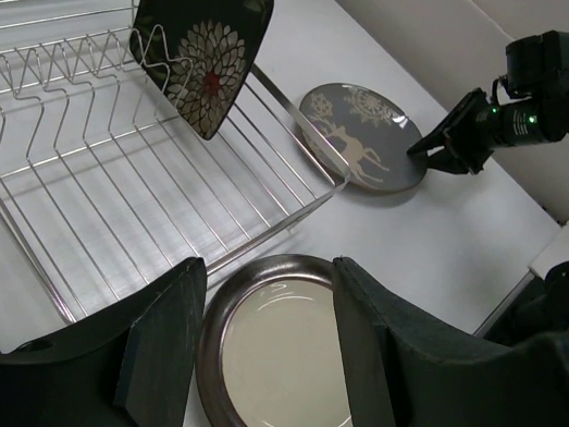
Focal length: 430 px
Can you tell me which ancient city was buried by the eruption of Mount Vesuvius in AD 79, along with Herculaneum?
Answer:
Pompeii was buried by that eruption.
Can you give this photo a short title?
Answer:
Robot Grippers Among the Dishes
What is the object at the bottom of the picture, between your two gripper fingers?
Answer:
A round plate with a dark rim
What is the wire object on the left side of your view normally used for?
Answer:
It is normally used to hold dishes while they dry.
From the camera's point of view, how much farther is the point at (195,109) than the point at (47,265)?
Answer:
approx. 11.2cm
